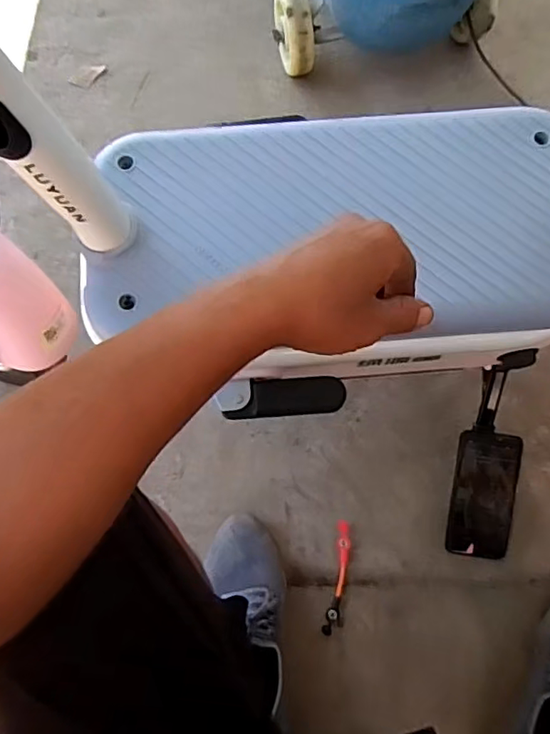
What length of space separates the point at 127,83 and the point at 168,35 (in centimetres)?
14.3

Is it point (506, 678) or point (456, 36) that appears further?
point (456, 36)

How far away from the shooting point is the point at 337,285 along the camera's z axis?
11.98 inches

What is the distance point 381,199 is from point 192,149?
0.661ft

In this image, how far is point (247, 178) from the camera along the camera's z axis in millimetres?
570

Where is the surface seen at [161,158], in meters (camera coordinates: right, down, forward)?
(-0.115, -0.212, 0.566)

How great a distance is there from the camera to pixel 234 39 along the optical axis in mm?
1240

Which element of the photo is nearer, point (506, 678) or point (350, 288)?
point (350, 288)

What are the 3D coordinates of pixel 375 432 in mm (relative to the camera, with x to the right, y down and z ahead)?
(147, 97, 821)

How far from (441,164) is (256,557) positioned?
20.26 inches

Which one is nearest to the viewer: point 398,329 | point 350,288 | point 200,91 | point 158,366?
point 158,366

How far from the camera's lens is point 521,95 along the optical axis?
109.3 centimetres

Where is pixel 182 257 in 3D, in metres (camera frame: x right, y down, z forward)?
(-0.091, -0.106, 0.543)

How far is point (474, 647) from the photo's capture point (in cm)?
69.8

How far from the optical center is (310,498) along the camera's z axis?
0.767 m

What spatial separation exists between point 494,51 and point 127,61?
74.8 cm

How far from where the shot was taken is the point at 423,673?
2.262ft

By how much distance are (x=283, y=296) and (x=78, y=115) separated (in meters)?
0.996

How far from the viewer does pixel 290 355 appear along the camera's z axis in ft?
1.967

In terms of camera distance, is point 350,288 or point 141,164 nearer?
point 350,288

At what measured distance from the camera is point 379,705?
0.673 meters

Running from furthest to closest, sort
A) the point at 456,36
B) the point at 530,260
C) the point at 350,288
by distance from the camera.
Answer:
the point at 456,36, the point at 530,260, the point at 350,288

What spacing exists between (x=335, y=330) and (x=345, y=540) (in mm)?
507
